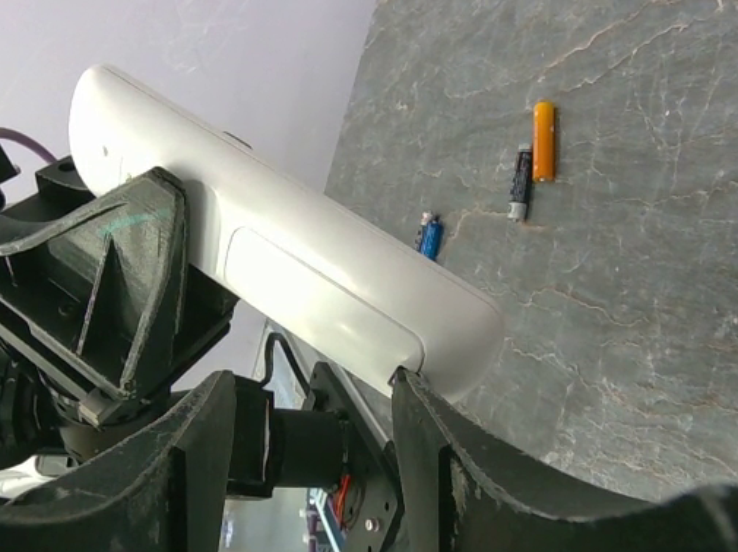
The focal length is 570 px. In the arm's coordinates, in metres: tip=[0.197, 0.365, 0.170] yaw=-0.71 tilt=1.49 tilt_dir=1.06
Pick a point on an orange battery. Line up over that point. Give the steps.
Orange battery: pixel (544, 114)
Spot straight below the gripper: (715, 437)
Offset right in the image: about -0.025 m
Offset up in the image: about 0.179 m
Image right, in the arm's axes = (cos(yaw), sin(yaw)) = (cos(-0.71), sin(-0.71)) = (0.758, -0.652)
Image up, in the arm's axes = (-sin(yaw), cos(yaw)) = (0.652, 0.758)
Move = offset right * image right + offset up * image up = -0.025 * (0.758, -0.652) + 0.179 * (0.652, 0.758) = (0.098, 0.152) m
New position = tip + move = (0.197, 0.365) + (0.098, 0.152) = (0.295, 0.517) m
Distance to move = sqrt(0.098^2 + 0.152^2) = 0.181 m
Lined up already (within 0.02 m)? 0.181 >= 0.02, so no
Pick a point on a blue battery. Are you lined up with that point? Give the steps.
Blue battery: pixel (433, 232)
Spot straight below the gripper: (715, 437)
Offset right in the image: about -0.137 m
Offset up in the image: about 0.176 m
Image right, in the arm's axes = (cos(yaw), sin(yaw)) = (cos(-0.71), sin(-0.71)) = (0.758, -0.652)
Image up, in the arm's axes = (-sin(yaw), cos(yaw)) = (0.652, 0.758)
Move = offset right * image right + offset up * image up = -0.137 * (0.758, -0.652) + 0.176 * (0.652, 0.758) = (0.011, 0.223) m
New position = tip + move = (0.197, 0.365) + (0.011, 0.223) = (0.208, 0.588) m
Distance to move = sqrt(0.011^2 + 0.223^2) = 0.223 m
Lined up (within 0.02 m)? 0.223 >= 0.02, so no
